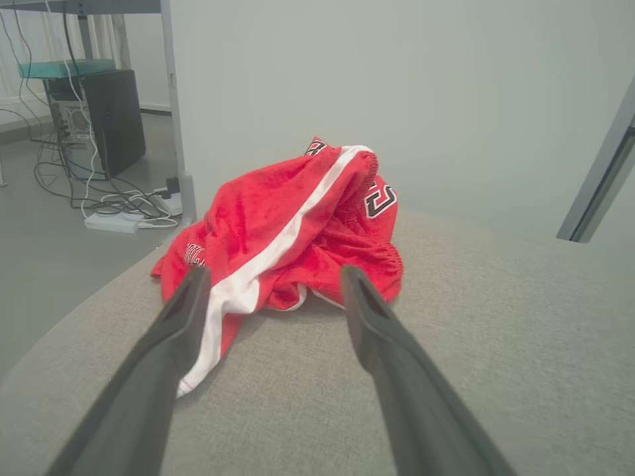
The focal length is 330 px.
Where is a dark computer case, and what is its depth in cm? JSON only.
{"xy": [105, 90], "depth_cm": 146.6}
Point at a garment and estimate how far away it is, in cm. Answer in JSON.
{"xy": [299, 220], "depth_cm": 27.8}
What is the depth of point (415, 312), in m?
0.279
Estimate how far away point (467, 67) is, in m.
0.618
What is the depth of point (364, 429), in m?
0.200
